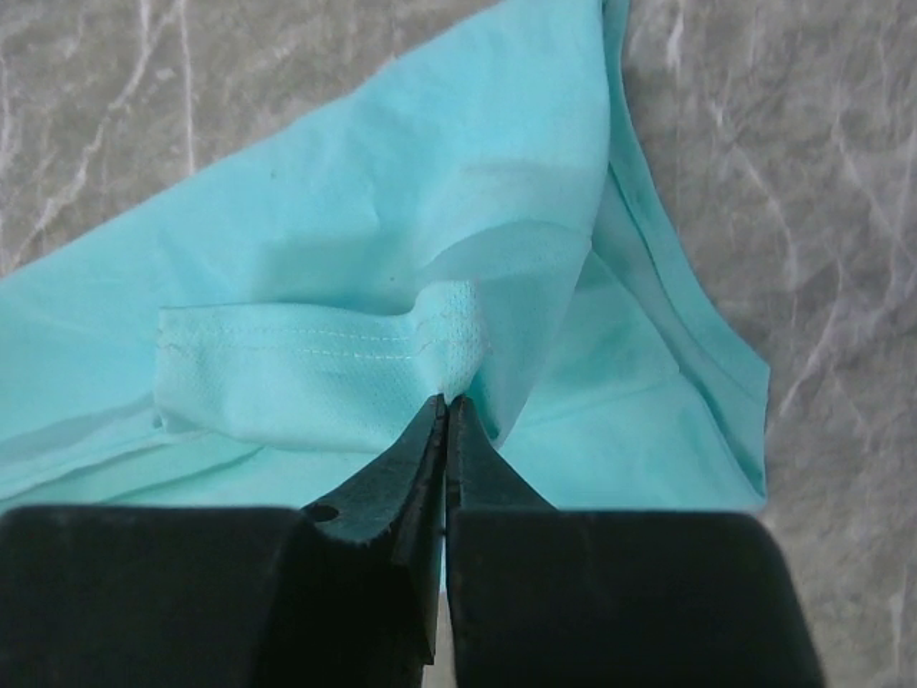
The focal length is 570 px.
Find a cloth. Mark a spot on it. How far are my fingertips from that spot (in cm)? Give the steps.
Where the fingertips would meet: at (449, 411), depth ≈ 14.9 cm
Cloth: at (456, 230), depth ≈ 23.1 cm
Ahead = object depth - fingertip depth = 23.1 - 14.9 = 8.2 cm
Right of the fingertips ≈ 0.0 cm
Down from the fingertips ≈ -6.4 cm
Straight-line distance = sqrt(ahead^2 + right^2 + down^2) = sqrt(8.2^2 + 0.0^2 + (-6.4)^2) = 10.4 cm
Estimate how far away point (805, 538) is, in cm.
24.8
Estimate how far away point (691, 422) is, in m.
0.244
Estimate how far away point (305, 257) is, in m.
0.256
